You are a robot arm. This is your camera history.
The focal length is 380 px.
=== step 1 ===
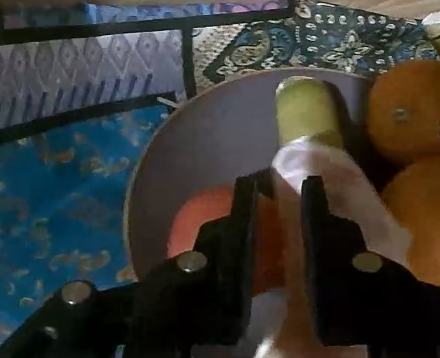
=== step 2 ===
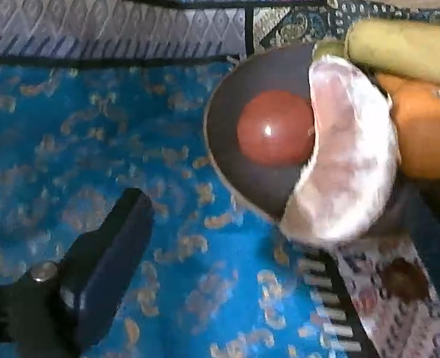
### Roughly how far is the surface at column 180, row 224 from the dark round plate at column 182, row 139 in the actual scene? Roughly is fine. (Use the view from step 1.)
7cm

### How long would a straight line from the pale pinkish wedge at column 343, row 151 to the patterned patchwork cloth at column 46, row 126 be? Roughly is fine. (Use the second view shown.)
19cm

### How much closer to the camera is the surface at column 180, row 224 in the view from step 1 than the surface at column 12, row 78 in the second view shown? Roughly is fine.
5cm

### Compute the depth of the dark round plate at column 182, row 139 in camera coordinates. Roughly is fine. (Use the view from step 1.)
21cm

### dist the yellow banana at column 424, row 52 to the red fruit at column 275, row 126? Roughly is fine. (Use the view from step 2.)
10cm

